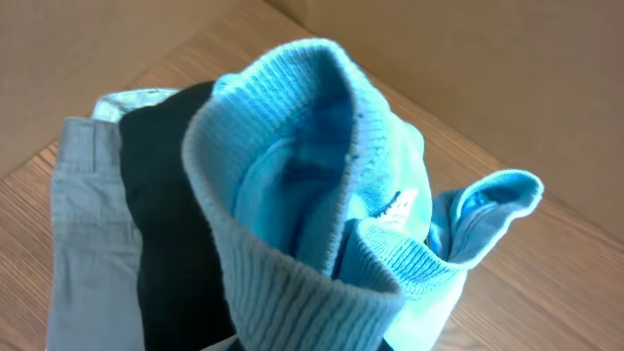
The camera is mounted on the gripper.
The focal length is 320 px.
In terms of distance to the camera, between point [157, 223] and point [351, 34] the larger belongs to point [351, 34].
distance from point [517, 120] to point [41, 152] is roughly 601 millimeters
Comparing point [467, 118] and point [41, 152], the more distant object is point [467, 118].
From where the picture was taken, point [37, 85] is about 331 millimeters away.
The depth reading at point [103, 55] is 372 millimeters.
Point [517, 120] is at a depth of 407 millimeters.
